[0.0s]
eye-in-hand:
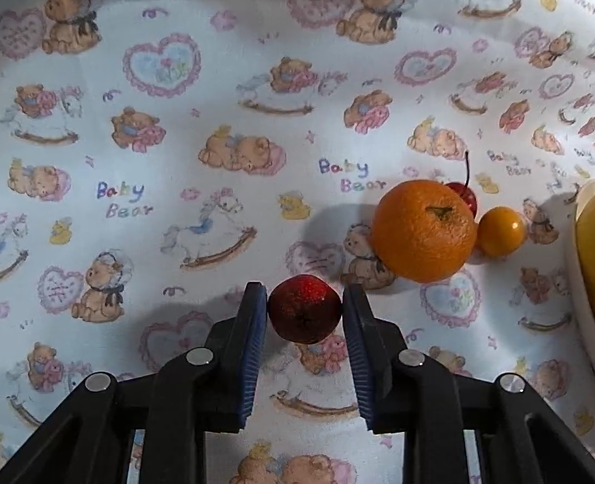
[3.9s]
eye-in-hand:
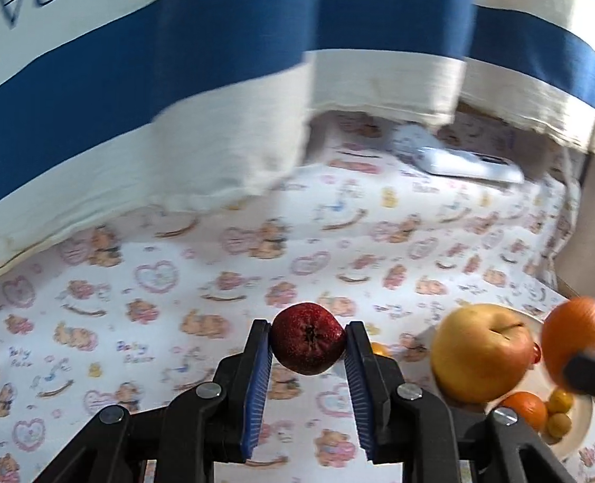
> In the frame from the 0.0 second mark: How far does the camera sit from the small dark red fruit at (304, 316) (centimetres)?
Its depth is about 11.5 cm.
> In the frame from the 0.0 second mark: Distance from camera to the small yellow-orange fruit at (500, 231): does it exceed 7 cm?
Yes.
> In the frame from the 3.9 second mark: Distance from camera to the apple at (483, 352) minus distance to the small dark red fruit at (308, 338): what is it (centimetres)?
By about 8.3 cm.
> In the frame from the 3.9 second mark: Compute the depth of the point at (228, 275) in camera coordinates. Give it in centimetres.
About 26.4 cm from the camera.
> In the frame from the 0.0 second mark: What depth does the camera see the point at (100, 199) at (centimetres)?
It's 17.0 cm away.
